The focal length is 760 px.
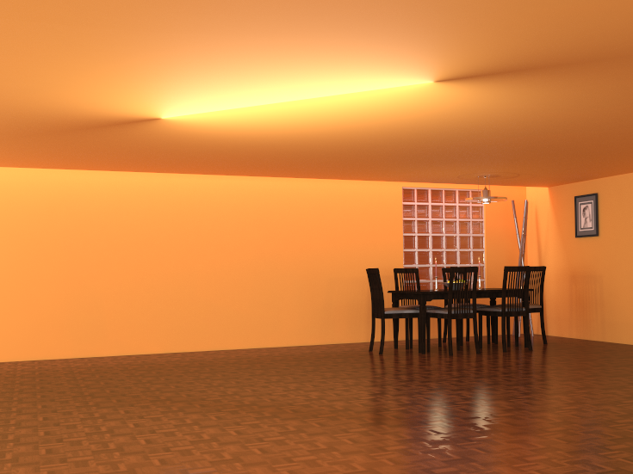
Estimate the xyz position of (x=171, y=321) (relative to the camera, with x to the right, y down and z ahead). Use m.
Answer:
(-1.42, 0.83, 7.58)

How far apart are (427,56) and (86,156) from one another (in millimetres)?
3659

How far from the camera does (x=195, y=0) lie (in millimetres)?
2704

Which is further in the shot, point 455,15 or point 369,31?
point 369,31

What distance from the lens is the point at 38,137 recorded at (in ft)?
17.5

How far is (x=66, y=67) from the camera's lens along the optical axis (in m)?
3.57

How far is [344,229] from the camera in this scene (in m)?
8.26

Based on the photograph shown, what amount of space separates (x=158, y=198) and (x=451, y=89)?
4.26 meters

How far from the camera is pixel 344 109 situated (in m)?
4.48

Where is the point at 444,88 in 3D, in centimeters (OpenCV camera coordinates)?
(67, -78, 397)

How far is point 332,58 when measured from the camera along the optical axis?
341 cm

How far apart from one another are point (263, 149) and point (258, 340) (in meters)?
2.64

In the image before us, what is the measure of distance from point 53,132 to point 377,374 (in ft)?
9.22

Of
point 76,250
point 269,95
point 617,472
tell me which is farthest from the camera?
point 76,250

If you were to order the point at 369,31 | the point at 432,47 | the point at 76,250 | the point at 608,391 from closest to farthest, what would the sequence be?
1. the point at 369,31
2. the point at 432,47
3. the point at 608,391
4. the point at 76,250

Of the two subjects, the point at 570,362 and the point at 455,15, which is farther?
the point at 570,362

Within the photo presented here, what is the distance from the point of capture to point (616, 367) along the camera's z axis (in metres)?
5.71

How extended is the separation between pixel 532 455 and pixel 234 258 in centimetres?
512

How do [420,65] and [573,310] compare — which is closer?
[420,65]

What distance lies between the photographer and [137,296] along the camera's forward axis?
7.48 meters

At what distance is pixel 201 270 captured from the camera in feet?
25.3

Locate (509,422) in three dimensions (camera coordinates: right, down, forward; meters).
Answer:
(0.96, 0.92, 3.73)

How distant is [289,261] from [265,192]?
0.76 metres
